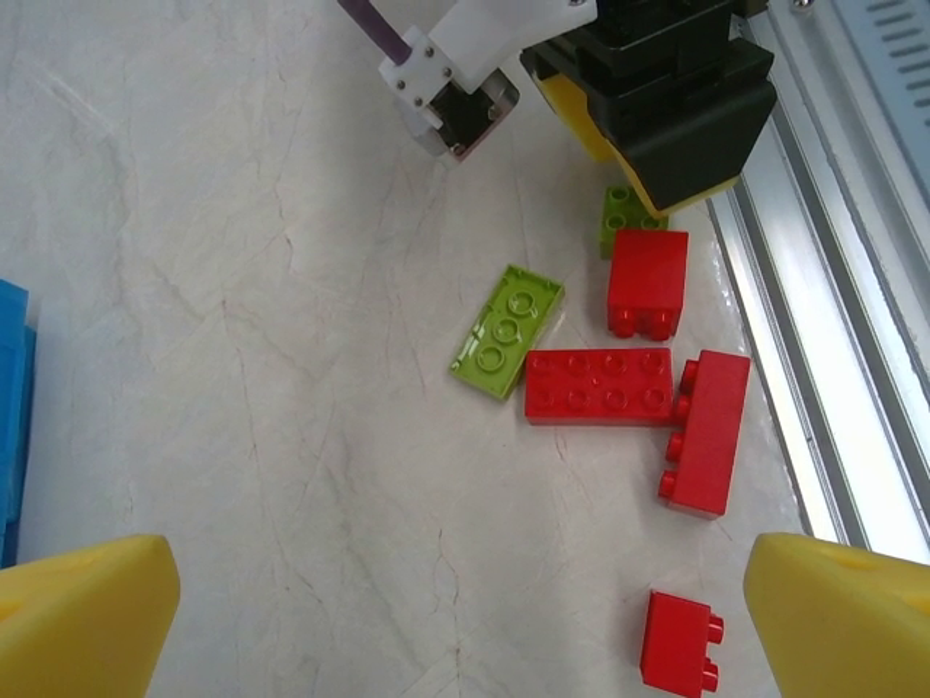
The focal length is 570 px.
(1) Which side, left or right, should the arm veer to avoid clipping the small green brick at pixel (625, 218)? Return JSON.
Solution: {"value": "left"}
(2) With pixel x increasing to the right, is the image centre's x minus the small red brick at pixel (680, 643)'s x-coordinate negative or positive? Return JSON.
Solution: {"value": "negative"}
